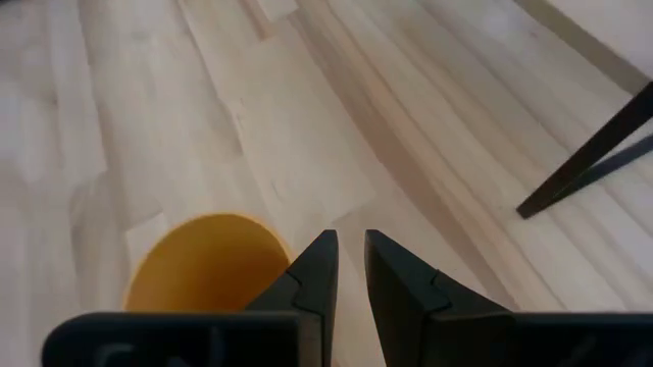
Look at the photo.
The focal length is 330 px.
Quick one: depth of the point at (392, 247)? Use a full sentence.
From where the picture was taken, the point at (392, 247) is about 9.2 centimetres away.
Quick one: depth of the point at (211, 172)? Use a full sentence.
From where the picture was taken, the point at (211, 172) is about 33.3 centimetres away.
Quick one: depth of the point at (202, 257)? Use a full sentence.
From where the picture was taken, the point at (202, 257) is about 19.7 centimetres away.
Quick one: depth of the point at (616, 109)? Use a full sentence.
From where the picture was taken, the point at (616, 109) is about 30.0 centimetres away.
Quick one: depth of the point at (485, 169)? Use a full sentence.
From where the picture was taken, the point at (485, 169) is about 29.4 centimetres away.
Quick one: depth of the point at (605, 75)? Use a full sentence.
From where the picture was taken, the point at (605, 75) is about 31.7 centimetres away.
